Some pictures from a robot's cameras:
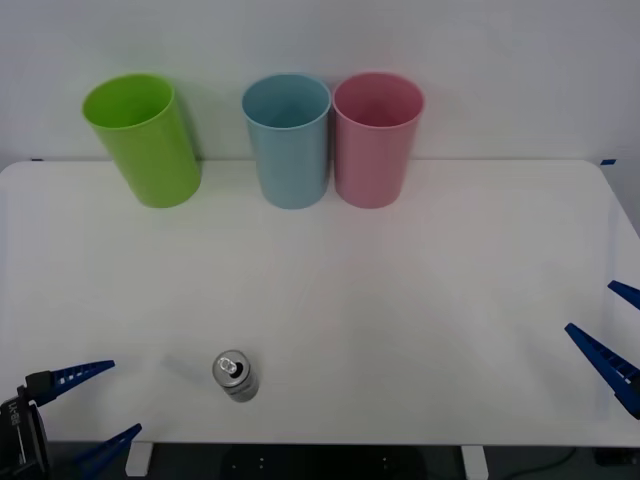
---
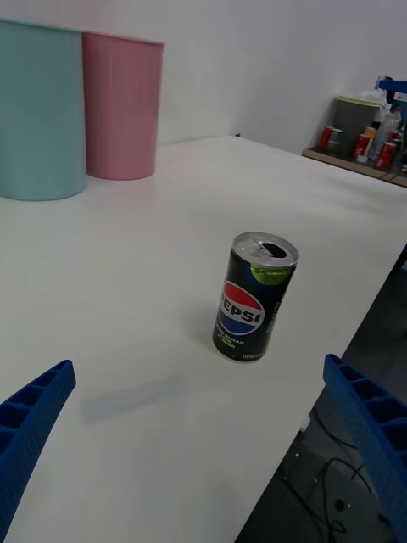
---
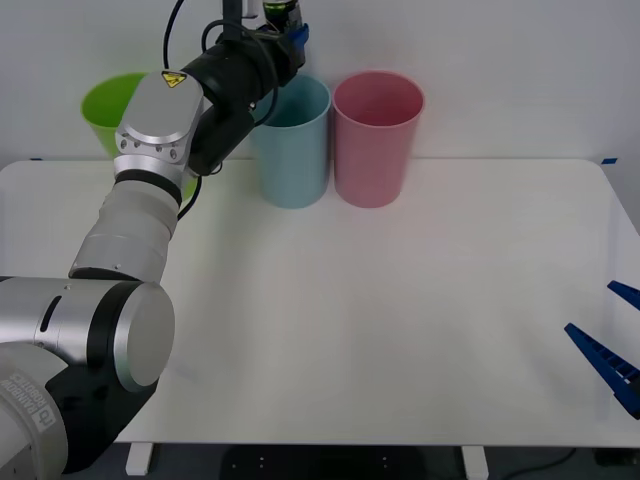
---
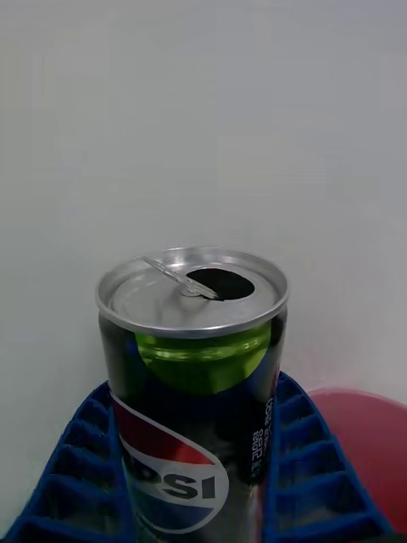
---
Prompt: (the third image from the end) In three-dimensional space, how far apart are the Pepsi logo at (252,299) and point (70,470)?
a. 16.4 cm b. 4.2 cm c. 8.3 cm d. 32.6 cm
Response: a.

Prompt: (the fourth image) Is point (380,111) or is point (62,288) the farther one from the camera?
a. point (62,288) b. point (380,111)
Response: b.

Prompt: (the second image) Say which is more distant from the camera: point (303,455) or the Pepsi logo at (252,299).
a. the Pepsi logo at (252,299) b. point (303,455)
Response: b.

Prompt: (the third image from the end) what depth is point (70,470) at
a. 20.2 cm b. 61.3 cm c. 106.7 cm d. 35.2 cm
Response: a.

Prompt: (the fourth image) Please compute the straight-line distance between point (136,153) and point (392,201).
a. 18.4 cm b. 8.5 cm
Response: a.

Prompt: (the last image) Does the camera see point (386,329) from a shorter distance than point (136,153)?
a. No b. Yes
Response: a.

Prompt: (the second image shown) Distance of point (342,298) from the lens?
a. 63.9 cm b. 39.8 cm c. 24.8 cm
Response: b.

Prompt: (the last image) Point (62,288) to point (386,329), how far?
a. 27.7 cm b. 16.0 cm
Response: a.

